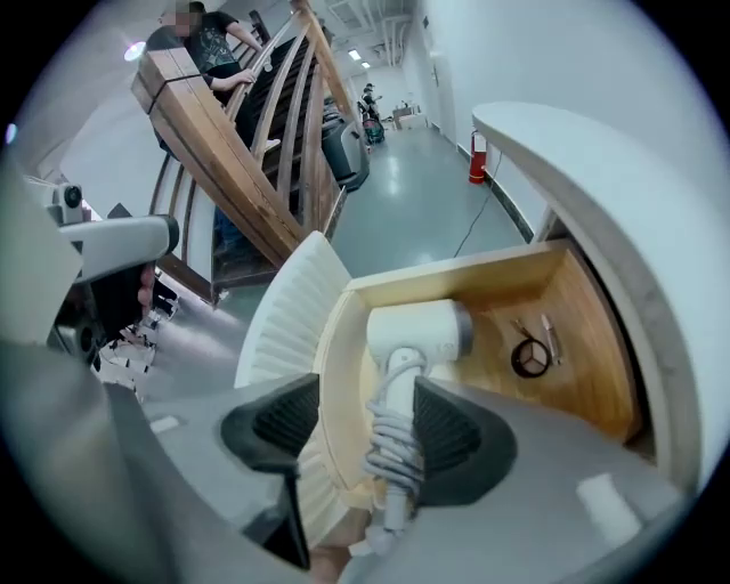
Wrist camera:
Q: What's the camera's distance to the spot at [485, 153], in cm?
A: 101.9 cm.
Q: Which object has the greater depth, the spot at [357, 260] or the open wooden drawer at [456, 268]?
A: The spot at [357, 260].
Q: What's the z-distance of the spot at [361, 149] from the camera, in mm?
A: 1685 mm.
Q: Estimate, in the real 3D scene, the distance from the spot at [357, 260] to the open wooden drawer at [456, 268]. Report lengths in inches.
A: 41.6 in.
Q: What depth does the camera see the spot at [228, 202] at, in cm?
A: 49.8 cm.
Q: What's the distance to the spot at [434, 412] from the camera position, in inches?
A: 2.8 in.
